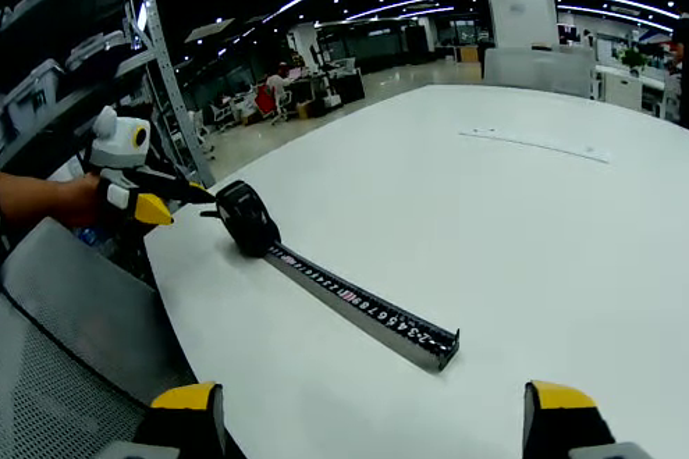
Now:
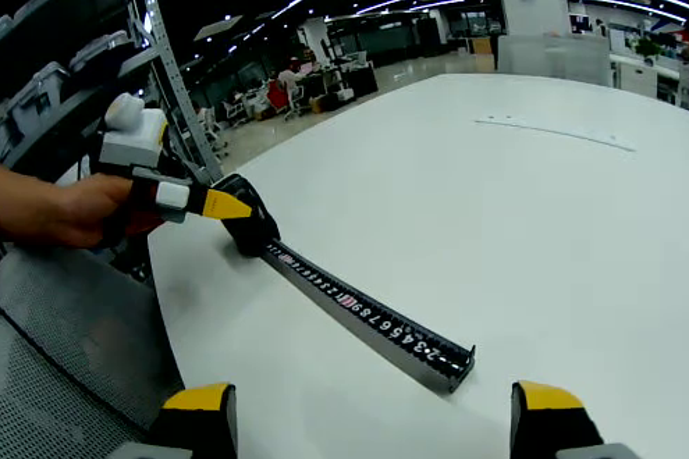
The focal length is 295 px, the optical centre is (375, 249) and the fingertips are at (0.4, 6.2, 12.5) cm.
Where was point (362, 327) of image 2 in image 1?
[361, 317]
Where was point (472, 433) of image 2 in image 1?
[460, 405]
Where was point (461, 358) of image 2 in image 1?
[448, 341]
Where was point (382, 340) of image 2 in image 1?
[379, 327]
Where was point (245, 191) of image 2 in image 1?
[250, 197]
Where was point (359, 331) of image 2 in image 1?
[358, 320]
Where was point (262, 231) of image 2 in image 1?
[264, 234]
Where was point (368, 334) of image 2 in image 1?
[366, 323]
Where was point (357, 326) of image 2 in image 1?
[356, 316]
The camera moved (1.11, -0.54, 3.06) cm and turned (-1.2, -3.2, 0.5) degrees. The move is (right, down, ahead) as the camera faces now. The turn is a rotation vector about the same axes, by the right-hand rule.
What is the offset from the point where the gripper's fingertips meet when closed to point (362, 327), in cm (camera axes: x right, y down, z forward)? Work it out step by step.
Same point in image 1: (361, 317)
Lens distortion: small
Without the rotation = (361, 317) rotated by (1.2, 3.2, -0.5) degrees = (378, 311)
Parallax in x = 378 - 362 = 16 px
Pixels from centre = 378 - 375 = 3 px
Depth = (focal length * move right - pixels from centre * move ahead) / parallax = (295 * 1.11 - 3 * 3.06) / 16 = (327.45 - 9.18) / 16 = 318.27 / 16 = 19.9 cm
Right of the camera = (x - centre x) * depth / focal length = (362 - 375) * 19.9 / 295 = -0.9 cm
Down from the camera = (y - centre y) * depth / focal length = (327 - 249) * 19.9 / 295 = 5.3 cm
Offset = (right, down, depth) - fingertips = (-0.9, 5.3, 19.9) - (0.4, 6.2, 12.5) = (-1.3, -0.9, 7.4) cm
Between the fingers? no
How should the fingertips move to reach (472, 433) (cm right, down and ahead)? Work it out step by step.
Same point in image 1: (460, 405)
Lens distortion: too large to triangulate
Estimated depth ≈ 13.2 cm
Right of the camera ≈ 5.3 cm
Down from the camera ≈ 10.1 cm
Offset = (right, down, depth) - fingertips = (5.3, 10.1, 13.2) - (0.4, 6.2, 12.5) = (4.9, 3.9, 0.7) cm
Between the fingers? no
